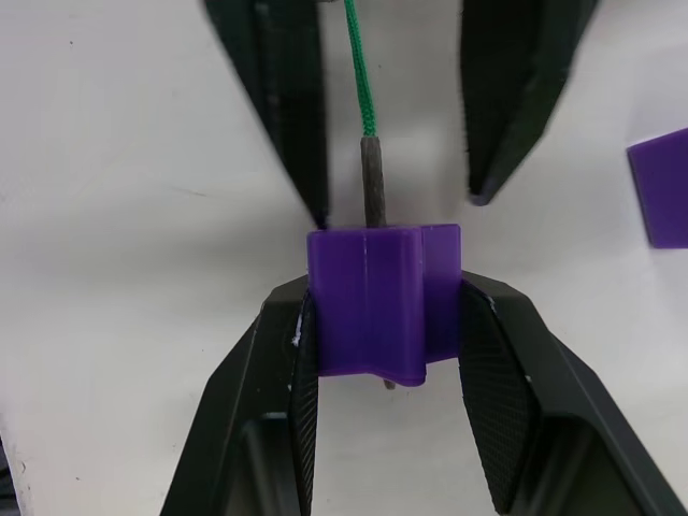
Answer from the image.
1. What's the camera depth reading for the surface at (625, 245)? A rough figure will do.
11 cm.
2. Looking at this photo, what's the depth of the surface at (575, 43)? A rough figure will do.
7 cm.
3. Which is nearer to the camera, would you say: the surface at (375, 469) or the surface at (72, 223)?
The surface at (375, 469).
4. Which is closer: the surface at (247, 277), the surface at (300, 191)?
The surface at (300, 191).
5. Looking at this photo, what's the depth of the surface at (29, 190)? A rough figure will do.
10 cm.
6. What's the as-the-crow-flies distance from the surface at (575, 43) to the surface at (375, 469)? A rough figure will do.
8 cm.
